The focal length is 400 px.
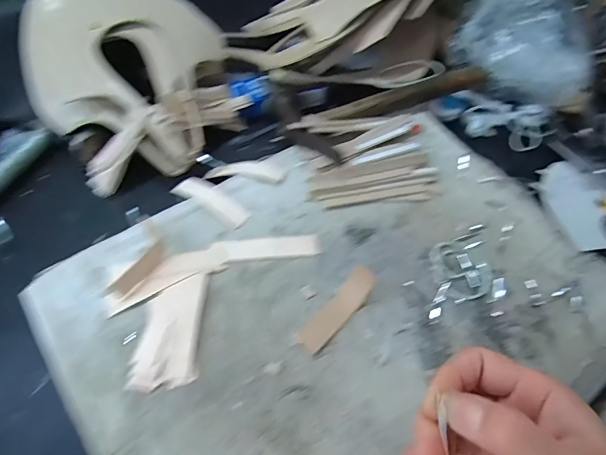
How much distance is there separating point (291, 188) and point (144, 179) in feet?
0.519

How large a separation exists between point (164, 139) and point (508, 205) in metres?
0.330

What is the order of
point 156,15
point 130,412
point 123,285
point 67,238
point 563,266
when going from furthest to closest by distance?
1. point 156,15
2. point 67,238
3. point 563,266
4. point 123,285
5. point 130,412

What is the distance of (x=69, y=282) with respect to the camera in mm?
314

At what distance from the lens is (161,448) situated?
0.256 meters

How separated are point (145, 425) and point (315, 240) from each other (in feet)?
0.599

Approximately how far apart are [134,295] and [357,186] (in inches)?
8.23

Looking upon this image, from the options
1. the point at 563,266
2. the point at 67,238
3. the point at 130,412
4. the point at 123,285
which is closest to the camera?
the point at 130,412

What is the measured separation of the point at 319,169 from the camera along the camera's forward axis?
372 mm

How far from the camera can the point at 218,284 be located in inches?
12.52

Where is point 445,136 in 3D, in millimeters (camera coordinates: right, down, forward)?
(148, -94, 413)

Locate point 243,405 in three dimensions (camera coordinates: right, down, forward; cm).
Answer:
(-4.1, 12.2, 27.3)

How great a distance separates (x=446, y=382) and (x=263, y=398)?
13.7 centimetres

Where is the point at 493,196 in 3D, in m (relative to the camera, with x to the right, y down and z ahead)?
(0.180, -0.029, 0.376)

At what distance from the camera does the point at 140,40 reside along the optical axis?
41.0cm

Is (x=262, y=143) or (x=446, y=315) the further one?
(x=262, y=143)

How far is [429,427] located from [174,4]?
461mm

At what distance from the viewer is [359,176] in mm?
370

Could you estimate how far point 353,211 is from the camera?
359 mm

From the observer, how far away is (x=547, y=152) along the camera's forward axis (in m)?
0.426

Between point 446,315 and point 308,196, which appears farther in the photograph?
point 308,196

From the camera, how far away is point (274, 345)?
0.970ft

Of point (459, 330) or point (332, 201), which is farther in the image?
point (332, 201)
